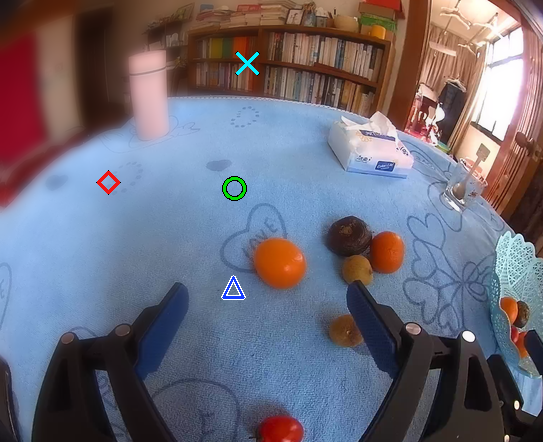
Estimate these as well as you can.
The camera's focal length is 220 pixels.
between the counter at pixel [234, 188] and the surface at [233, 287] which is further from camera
counter at pixel [234, 188]
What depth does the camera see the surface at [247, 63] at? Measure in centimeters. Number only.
129.2
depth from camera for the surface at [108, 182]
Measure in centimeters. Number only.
21.8
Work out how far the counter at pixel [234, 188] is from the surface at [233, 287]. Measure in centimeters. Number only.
11.8
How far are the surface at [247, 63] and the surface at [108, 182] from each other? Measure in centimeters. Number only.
153.4
